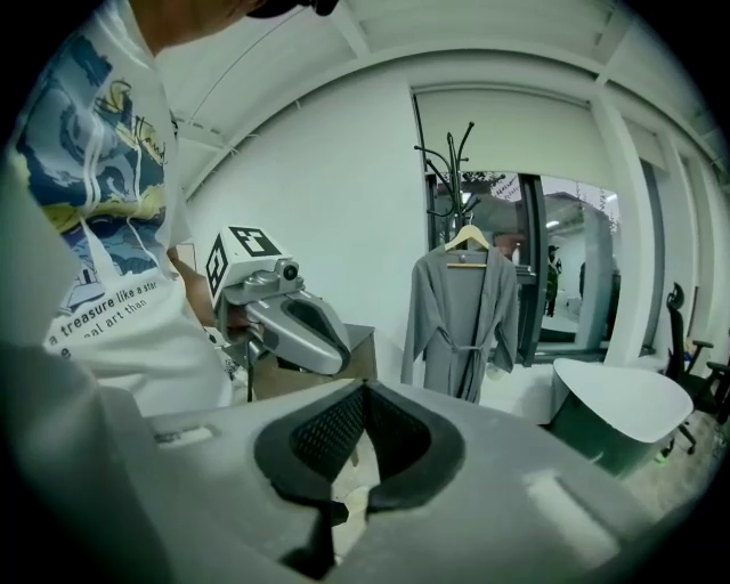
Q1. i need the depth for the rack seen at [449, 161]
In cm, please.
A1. Its depth is about 67.4cm.

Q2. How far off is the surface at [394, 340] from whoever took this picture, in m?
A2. Around 1.064m.

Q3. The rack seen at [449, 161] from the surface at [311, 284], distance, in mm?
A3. approx 1131mm

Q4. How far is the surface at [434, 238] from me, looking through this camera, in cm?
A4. Around 108.2cm.

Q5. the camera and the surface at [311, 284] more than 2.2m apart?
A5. nope

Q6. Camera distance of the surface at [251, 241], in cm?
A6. Looks like 16.2cm.

